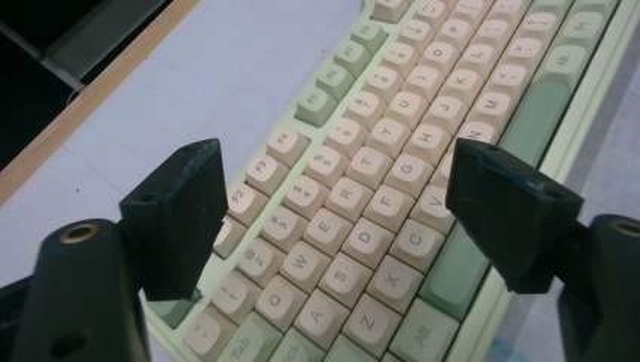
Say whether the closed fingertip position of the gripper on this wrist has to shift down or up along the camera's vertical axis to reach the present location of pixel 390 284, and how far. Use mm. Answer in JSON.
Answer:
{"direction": "down", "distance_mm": 45}

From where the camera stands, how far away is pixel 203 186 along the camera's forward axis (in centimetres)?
9.0

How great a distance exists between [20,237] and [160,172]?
27.6cm

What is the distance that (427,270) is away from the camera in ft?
0.430

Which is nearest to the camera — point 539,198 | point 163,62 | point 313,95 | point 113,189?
point 539,198

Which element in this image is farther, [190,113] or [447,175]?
[190,113]

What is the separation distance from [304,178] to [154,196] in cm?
9.2

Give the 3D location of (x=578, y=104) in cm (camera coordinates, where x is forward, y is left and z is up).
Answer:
(14.8, -11.8, 3.5)

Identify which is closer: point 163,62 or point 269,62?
point 269,62

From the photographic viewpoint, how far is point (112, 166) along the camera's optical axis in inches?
10.72

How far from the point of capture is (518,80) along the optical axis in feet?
0.507

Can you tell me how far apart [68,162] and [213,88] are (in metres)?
0.152

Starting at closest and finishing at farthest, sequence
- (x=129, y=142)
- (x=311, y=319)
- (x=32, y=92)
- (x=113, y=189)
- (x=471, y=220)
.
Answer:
(x=471, y=220)
(x=311, y=319)
(x=113, y=189)
(x=129, y=142)
(x=32, y=92)

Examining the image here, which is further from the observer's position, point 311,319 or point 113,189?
point 113,189

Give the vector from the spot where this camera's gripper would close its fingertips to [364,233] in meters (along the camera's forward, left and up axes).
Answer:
(0.035, -0.014, -0.027)

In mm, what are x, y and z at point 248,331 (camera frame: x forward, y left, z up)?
(135, 30, -62)

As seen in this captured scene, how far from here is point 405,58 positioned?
0.585 feet

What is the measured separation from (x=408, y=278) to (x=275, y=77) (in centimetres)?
19.2

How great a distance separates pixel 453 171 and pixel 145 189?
0.085 m

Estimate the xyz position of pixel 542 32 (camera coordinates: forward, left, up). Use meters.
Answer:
(0.163, -0.112, 0.075)

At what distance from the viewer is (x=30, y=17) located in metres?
1.168

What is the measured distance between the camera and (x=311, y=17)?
0.285 m

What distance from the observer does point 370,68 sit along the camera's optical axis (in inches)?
7.44

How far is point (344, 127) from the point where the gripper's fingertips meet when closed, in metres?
0.065

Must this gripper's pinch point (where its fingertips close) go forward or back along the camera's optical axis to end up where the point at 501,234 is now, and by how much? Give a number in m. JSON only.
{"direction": "back", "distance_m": 0.025}

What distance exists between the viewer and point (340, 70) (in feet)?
0.606

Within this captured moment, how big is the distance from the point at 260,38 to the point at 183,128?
0.352 feet
